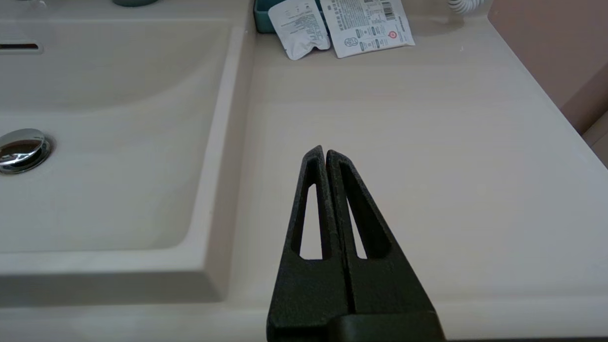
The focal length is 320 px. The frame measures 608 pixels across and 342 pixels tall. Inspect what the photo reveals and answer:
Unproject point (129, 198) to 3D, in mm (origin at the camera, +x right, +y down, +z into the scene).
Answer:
(-197, 31, 353)

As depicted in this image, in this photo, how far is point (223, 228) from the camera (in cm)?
25.5

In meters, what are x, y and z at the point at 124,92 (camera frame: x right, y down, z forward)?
(-0.252, -0.110, 0.441)

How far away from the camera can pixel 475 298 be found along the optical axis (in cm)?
24.5

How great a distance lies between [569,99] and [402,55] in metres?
0.543

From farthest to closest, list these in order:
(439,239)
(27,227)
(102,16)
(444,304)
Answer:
(102,16)
(27,227)
(439,239)
(444,304)

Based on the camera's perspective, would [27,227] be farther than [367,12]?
No

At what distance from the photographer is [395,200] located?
0.989ft

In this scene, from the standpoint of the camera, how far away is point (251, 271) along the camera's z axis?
0.261 meters

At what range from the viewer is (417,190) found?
0.309 m

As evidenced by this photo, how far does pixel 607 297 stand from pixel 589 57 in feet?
2.003

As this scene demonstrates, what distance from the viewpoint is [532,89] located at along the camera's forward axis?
0.403 m

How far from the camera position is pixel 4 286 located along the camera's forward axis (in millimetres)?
220

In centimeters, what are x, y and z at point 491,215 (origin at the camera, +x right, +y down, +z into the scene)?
(17.5, 4.1, 29.2)

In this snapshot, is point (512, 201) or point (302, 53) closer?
point (512, 201)

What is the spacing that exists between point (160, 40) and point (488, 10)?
1.621 feet

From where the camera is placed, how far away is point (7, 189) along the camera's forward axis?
0.371 meters

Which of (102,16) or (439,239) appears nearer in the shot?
(439,239)

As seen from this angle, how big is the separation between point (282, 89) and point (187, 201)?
0.586 ft

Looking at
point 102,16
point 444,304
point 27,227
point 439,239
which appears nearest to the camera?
point 444,304

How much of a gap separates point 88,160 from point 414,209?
395mm

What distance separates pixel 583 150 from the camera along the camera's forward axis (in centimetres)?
34.0

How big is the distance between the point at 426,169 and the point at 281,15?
0.961ft
